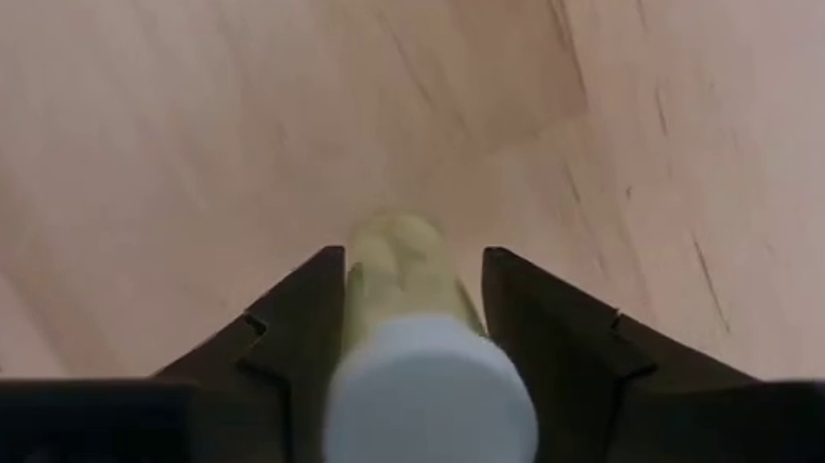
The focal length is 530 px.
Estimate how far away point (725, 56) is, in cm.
11.3
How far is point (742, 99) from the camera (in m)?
0.115
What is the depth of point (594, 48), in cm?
11.2
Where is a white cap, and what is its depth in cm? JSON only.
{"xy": [430, 409], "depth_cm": 6.2}
